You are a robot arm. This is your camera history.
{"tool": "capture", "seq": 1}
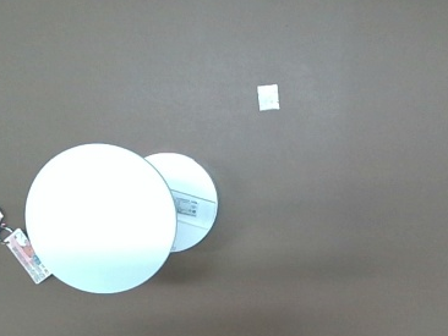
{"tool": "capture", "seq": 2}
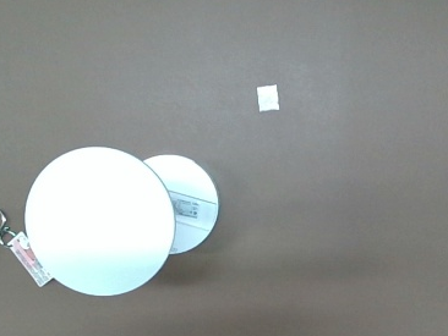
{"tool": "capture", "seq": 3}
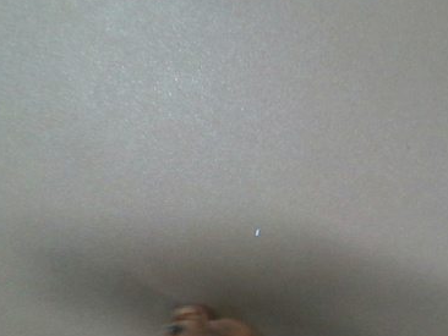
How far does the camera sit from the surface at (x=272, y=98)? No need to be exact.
~19cm.
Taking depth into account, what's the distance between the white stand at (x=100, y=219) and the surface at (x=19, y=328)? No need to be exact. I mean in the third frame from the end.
~33cm.
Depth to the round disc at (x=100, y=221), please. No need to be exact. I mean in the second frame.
~37cm.
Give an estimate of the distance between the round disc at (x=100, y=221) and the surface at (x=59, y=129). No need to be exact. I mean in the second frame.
~27cm.
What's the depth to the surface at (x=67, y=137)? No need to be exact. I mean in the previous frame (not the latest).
~60cm.
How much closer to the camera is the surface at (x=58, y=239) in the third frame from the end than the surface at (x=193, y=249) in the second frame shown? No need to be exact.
23cm.
